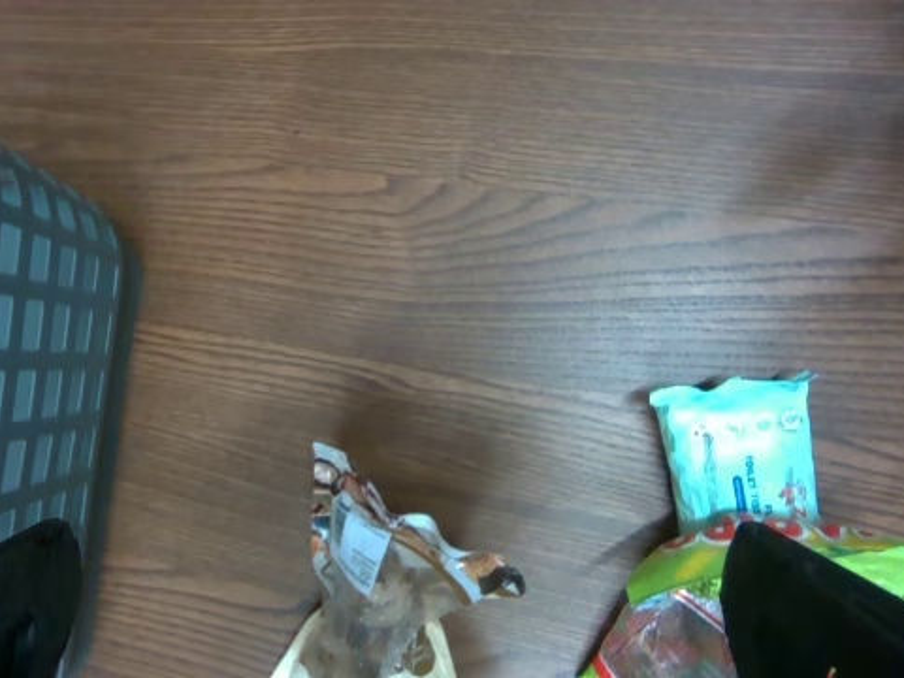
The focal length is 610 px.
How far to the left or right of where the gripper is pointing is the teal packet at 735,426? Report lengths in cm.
18.3 centimetres to the right
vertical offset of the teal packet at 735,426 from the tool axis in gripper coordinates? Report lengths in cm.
11.1 centimetres down
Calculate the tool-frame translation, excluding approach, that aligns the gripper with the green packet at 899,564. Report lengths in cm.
22.3 centimetres to the right, then 13.2 centimetres down
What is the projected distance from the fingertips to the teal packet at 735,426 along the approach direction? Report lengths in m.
about 0.201 metres
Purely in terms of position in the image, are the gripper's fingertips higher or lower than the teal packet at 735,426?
lower
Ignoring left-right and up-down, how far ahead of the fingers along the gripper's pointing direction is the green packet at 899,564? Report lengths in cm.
about 12.5 centimetres
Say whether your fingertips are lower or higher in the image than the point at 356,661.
higher
